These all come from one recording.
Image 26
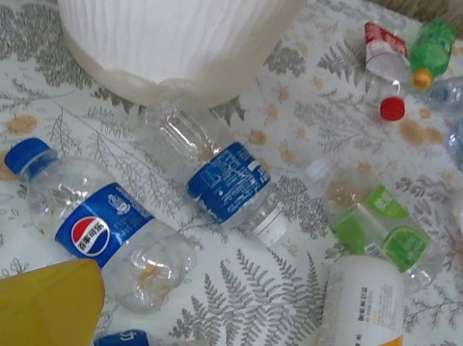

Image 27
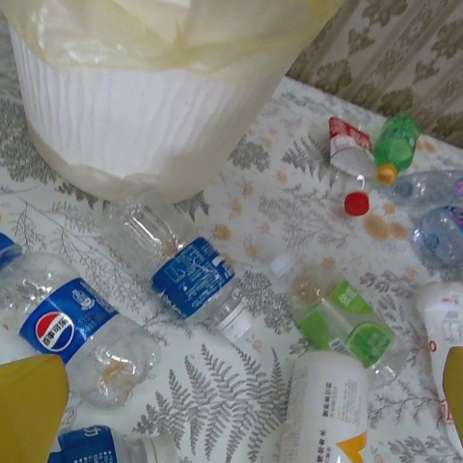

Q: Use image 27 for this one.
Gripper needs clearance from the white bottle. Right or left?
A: left
